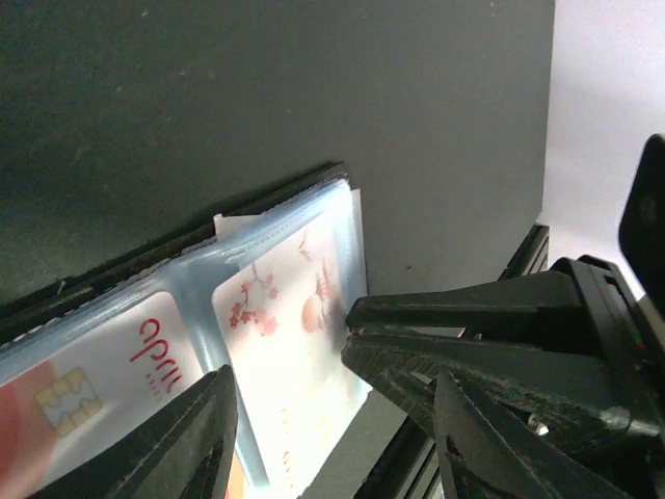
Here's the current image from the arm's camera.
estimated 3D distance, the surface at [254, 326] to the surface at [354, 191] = 3 inches
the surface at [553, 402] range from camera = 4 inches
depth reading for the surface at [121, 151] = 4 inches
